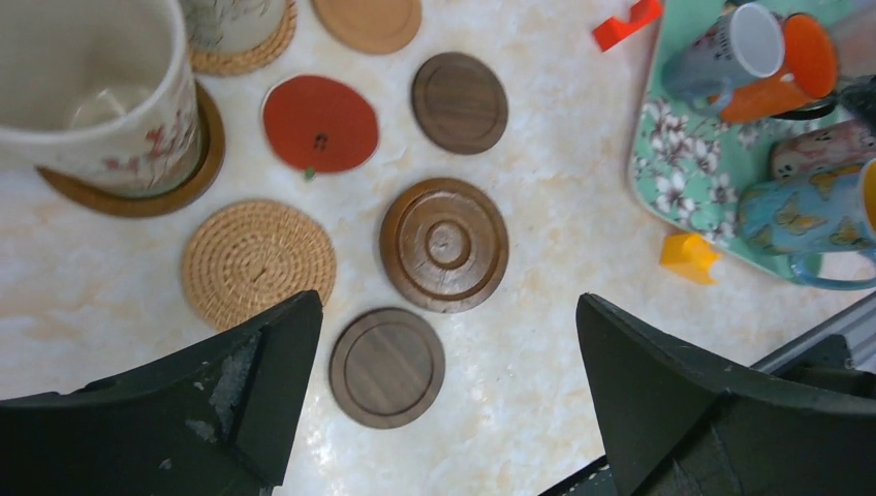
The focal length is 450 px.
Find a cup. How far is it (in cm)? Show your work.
Pixel: (734, 56)
Edges: (705, 32), (742, 85)
Size in pixels = √((742 - 705)² + (85 - 32)²) = 65 px
Physical size ≈ 6.0 cm
Distance = focal length · physical size / size in pixels = 450 · 6.0 / 65 = 41.5 cm
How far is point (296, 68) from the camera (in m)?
0.338
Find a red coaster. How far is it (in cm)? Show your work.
Pixel: (320, 118)
Edges: (263, 124), (377, 124)
Size in pixels = 377 - 263 = 114 px
Physical size ≈ 8.4 cm
Distance = focal length · physical size / size in pixels = 450 · 8.4 / 114 = 33.2 cm
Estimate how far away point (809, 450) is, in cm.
5.4
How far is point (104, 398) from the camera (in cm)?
6.2
